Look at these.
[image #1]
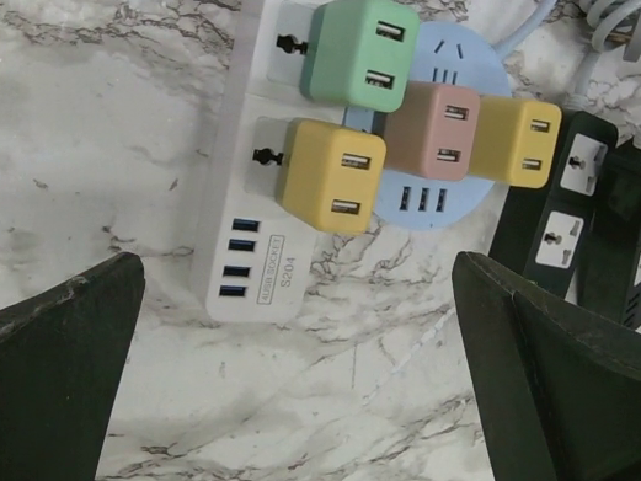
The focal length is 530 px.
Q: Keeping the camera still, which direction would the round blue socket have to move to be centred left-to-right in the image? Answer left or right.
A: left
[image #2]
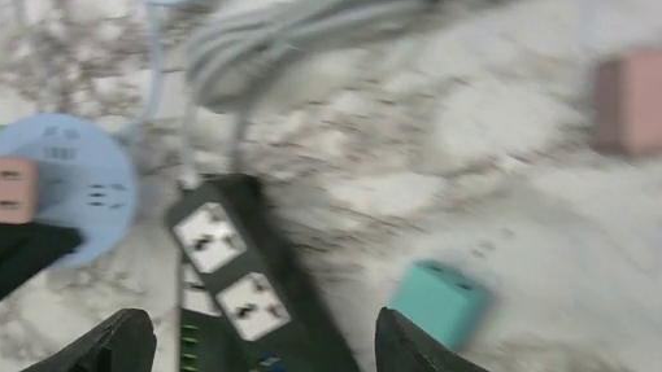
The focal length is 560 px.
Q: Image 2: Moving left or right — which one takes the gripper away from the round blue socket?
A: right
